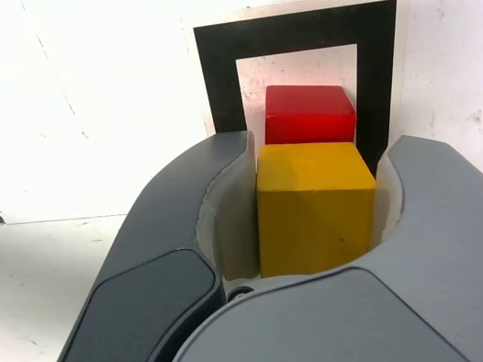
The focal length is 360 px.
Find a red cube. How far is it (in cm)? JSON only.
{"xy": [309, 114], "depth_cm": 15.7}
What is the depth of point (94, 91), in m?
0.194
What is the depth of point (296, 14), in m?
0.171
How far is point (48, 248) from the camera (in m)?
0.260
